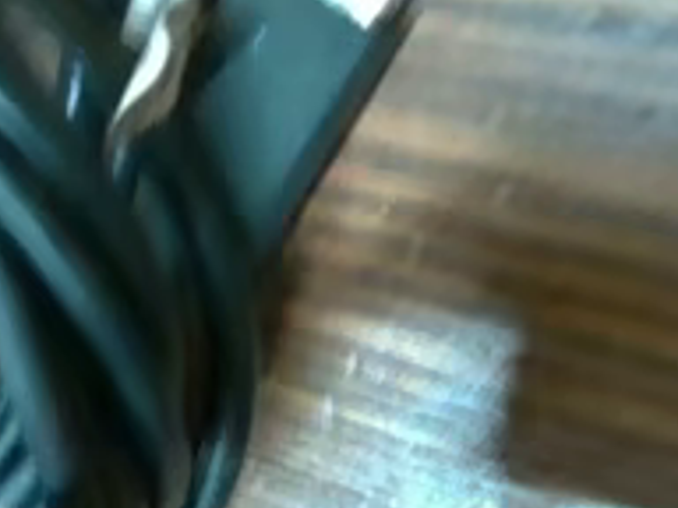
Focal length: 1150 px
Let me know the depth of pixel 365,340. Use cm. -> Pixel 365,340 sits about 11.2 centimetres away.
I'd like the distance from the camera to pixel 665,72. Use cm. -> 9.1 centimetres from the camera.
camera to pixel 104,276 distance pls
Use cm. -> 9.4 centimetres.
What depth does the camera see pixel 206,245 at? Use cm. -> It's 10.5 centimetres away.
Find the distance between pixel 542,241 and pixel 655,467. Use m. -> ~0.022 metres
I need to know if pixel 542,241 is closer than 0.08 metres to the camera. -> nope
